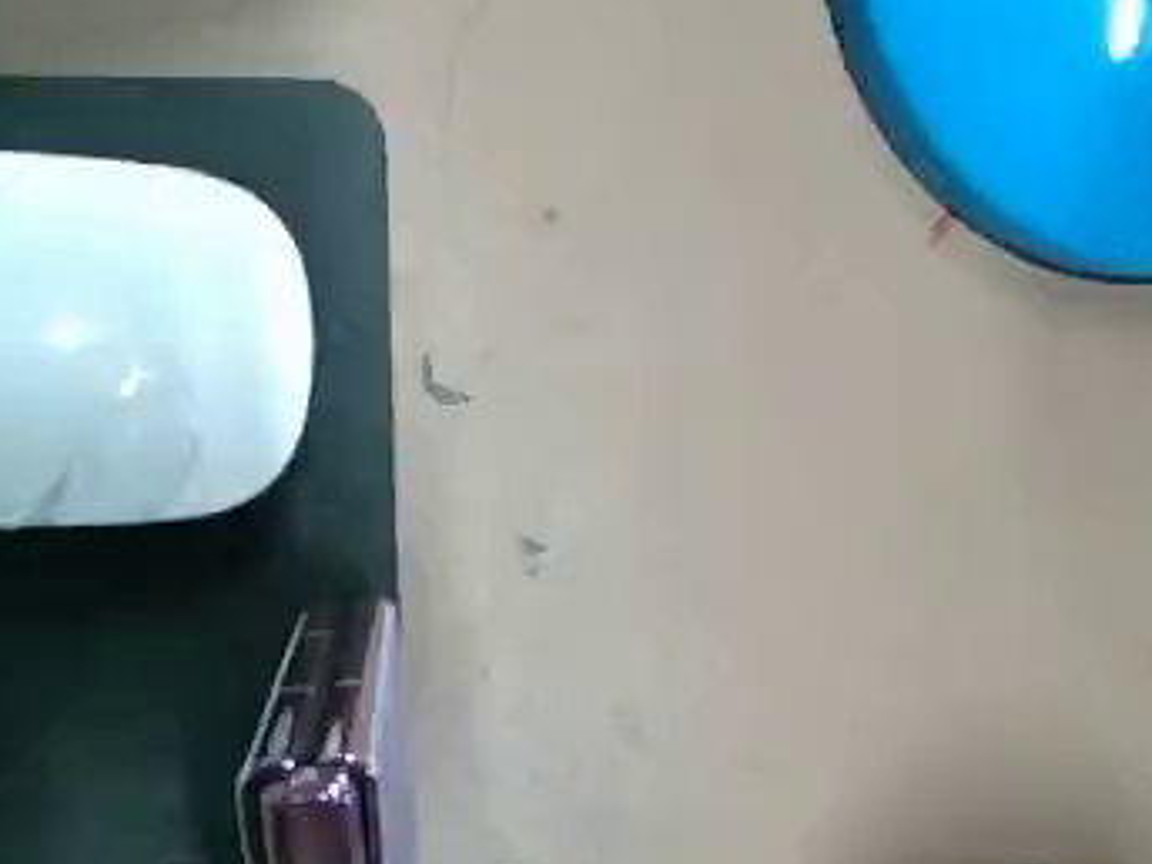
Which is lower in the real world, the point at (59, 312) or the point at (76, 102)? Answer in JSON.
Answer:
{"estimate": "point at (76, 102)"}
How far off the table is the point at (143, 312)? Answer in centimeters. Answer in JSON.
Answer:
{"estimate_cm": 2.3}
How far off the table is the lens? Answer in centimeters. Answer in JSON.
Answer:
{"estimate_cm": 23.2}
